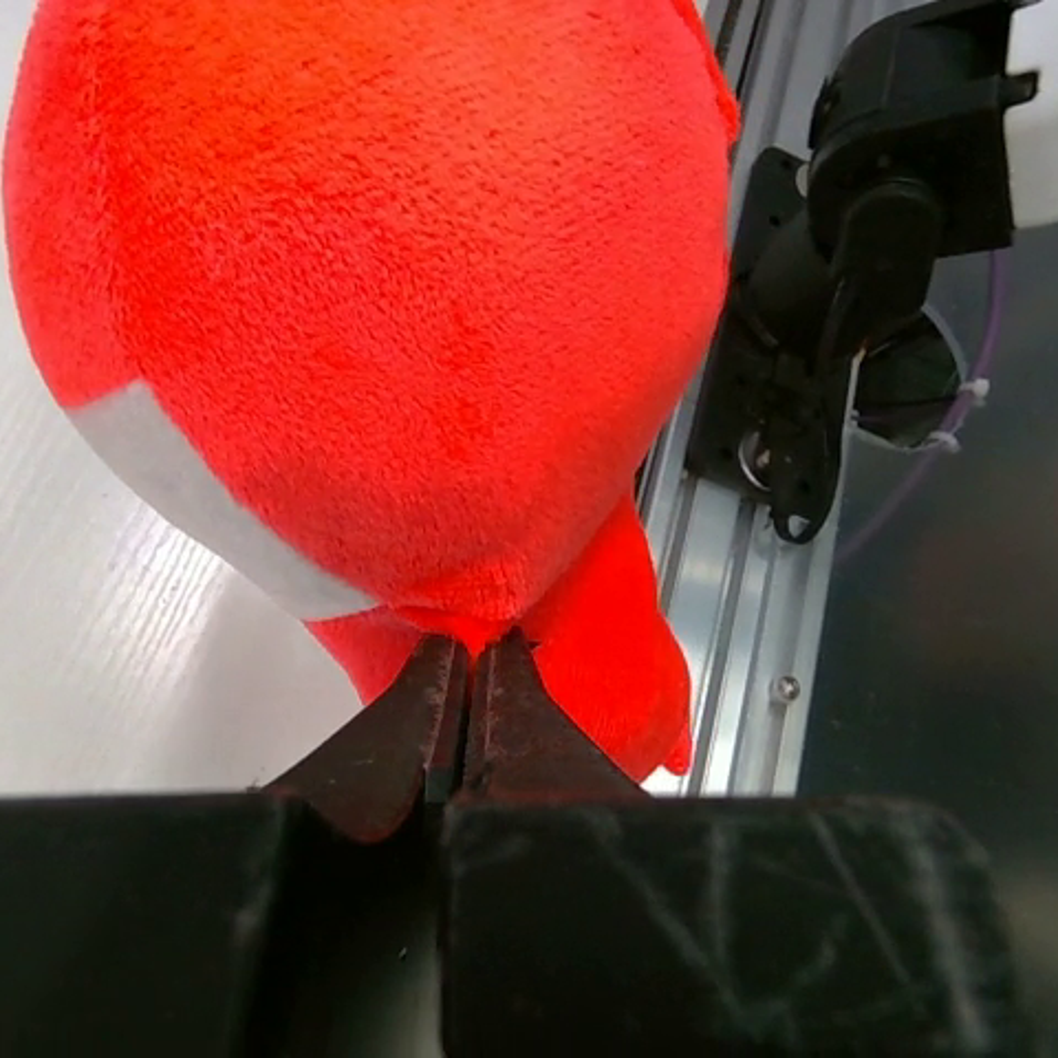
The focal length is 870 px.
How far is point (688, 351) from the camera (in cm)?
12.8
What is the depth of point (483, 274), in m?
0.103
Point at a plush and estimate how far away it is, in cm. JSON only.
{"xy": [375, 309], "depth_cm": 10.2}
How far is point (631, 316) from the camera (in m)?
0.116
